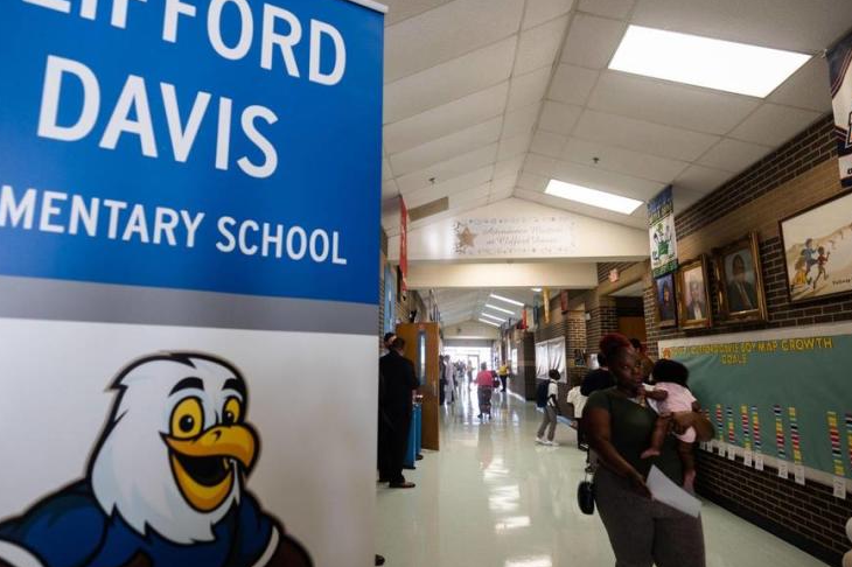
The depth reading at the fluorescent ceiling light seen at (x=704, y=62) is 11.9 feet.
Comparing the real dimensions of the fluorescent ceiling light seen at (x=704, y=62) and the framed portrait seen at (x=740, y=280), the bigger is the fluorescent ceiling light.
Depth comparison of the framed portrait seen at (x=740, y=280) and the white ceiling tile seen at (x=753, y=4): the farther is the framed portrait.
